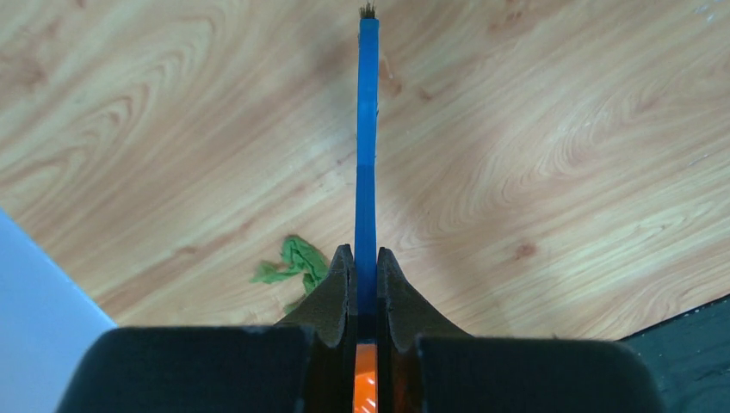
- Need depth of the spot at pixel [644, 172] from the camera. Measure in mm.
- The camera is 262 millimetres from the spot at pixel [644, 172].
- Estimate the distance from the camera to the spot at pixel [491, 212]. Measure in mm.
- I'd estimate 280 millimetres.
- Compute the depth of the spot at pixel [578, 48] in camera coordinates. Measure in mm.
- It's 238 millimetres away.
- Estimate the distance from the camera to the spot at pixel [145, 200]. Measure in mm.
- Depth: 296 millimetres.
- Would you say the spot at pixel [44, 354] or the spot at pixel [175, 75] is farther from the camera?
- the spot at pixel [44, 354]
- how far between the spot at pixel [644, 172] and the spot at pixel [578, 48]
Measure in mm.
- Straight line: 101 millimetres.
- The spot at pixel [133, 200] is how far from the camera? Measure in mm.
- Close to 296 millimetres.
